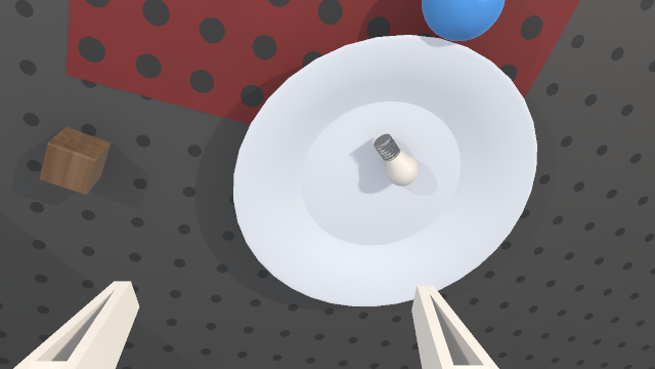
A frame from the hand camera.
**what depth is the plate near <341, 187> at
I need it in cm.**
approximately 26.8 centimetres

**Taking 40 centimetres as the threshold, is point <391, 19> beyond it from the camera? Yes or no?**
no

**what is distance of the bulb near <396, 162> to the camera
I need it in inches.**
approximately 9.6 inches

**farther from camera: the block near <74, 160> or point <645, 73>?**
point <645, 73>

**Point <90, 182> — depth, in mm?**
approximately 228 millimetres

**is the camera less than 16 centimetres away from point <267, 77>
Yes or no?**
no

